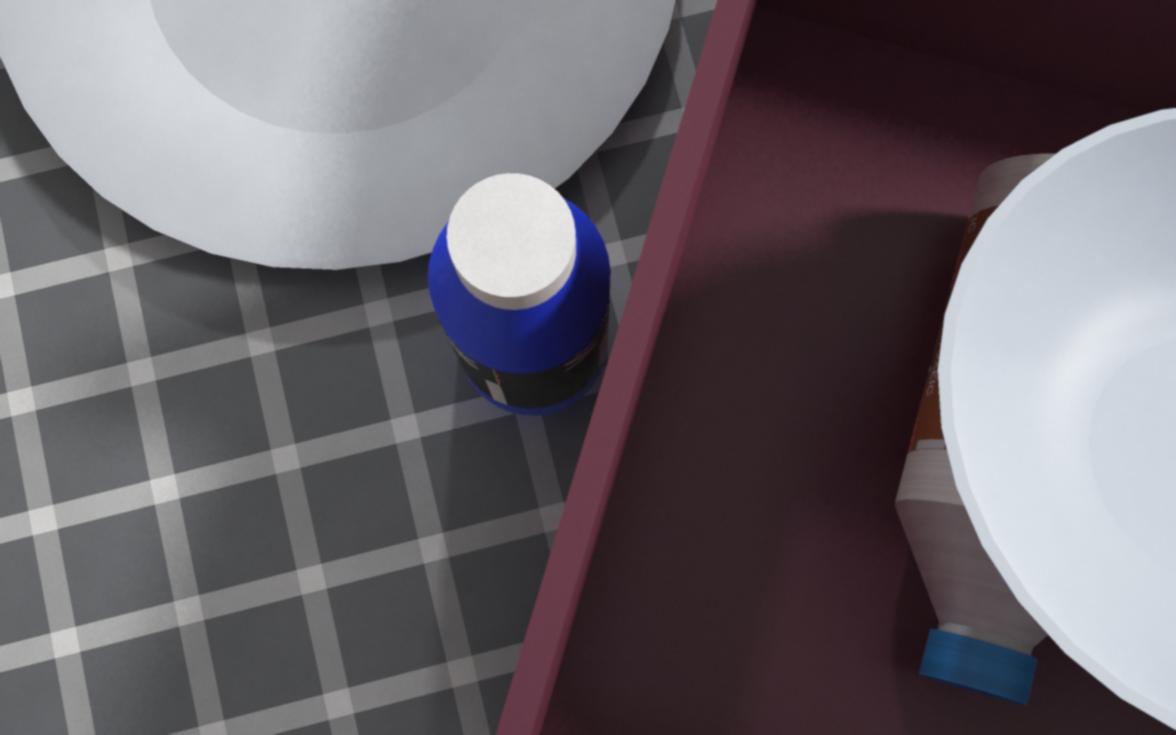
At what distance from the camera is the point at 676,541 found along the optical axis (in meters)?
0.433

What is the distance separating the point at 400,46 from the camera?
46.3 centimetres

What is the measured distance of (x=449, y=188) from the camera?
44.5cm

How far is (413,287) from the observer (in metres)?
0.452

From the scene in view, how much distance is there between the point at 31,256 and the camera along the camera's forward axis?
1.491 ft

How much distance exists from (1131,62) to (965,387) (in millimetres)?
151

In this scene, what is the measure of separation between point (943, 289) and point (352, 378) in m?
0.191

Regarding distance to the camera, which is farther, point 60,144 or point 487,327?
point 60,144

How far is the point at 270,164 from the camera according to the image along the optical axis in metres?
0.450

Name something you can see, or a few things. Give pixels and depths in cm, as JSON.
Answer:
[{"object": "bottle", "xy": [523, 294], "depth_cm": 32.5}]

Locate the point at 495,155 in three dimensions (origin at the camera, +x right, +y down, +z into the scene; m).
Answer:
(-0.030, -0.068, 0.448)

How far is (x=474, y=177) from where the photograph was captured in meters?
0.446

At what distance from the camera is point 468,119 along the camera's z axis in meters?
0.454

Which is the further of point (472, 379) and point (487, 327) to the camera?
point (472, 379)

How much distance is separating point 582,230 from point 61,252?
19.7cm

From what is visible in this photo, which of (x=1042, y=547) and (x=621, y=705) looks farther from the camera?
(x=621, y=705)

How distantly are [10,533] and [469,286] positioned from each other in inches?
7.83

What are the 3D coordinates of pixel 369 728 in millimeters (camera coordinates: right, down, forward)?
(-66, 110, 426)
